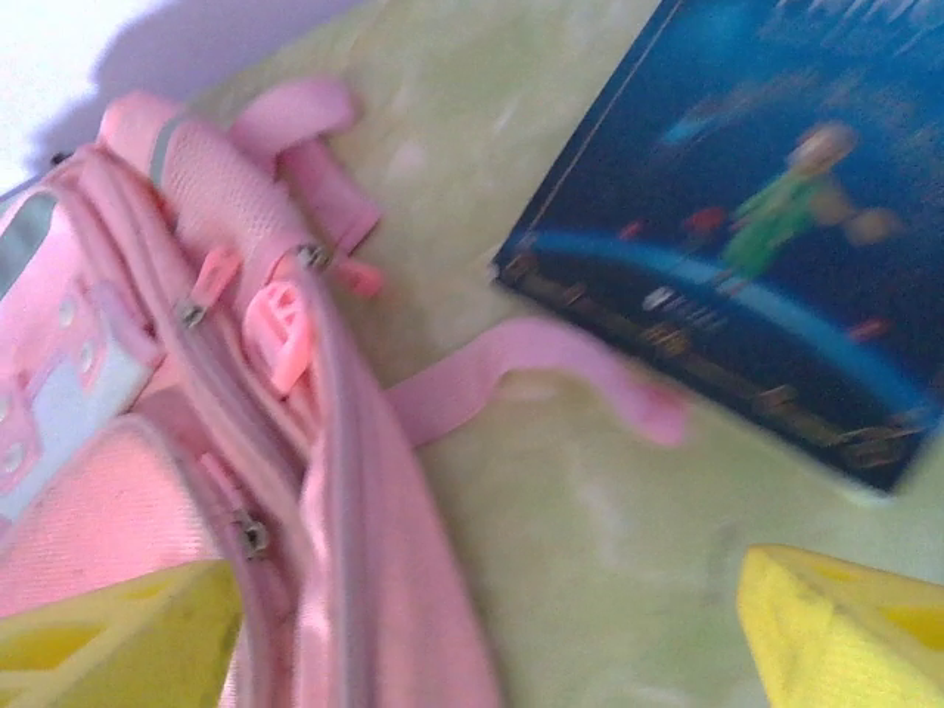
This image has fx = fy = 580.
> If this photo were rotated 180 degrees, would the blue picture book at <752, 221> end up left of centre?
yes
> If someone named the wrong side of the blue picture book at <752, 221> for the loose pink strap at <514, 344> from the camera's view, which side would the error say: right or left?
right
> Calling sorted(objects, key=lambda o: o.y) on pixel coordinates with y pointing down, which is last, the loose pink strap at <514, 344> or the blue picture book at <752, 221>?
the loose pink strap
